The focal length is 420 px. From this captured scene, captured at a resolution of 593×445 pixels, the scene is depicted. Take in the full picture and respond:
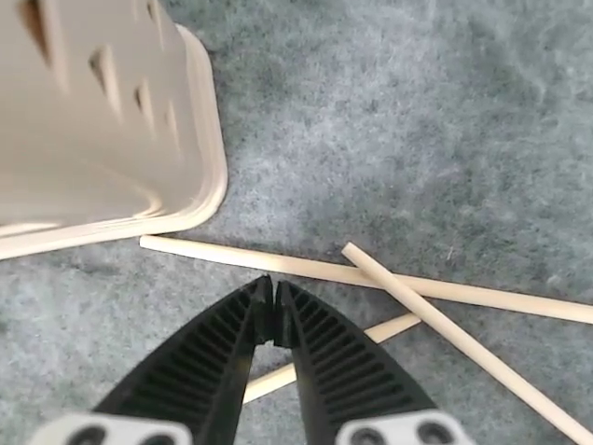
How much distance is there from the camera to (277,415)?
0.474 ft

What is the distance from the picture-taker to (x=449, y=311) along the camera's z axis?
0.463 ft

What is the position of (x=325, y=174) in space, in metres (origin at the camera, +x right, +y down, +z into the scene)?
(0.010, -0.017, 0.147)

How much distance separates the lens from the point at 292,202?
0.15 m

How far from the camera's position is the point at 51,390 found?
0.15 meters

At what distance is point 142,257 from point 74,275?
0.083 ft

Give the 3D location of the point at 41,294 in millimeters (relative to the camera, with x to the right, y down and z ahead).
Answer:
(-91, 26, 151)

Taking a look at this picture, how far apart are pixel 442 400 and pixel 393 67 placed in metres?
0.11

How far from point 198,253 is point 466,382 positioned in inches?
3.89

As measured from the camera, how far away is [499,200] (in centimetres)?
14.1

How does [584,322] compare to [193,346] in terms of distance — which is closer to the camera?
[193,346]

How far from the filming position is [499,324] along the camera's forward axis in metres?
0.14

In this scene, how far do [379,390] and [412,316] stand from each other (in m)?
0.06

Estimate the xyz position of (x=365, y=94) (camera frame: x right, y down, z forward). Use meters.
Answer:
(0.024, -0.044, 0.146)

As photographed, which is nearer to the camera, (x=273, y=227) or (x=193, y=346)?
(x=193, y=346)

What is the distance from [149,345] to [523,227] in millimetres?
133

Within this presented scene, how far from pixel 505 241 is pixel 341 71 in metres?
0.08

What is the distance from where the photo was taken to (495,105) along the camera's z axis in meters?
0.14

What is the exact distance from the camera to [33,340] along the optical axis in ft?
0.50

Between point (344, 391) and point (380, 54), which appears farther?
point (380, 54)

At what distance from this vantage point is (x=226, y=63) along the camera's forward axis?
5.92 inches
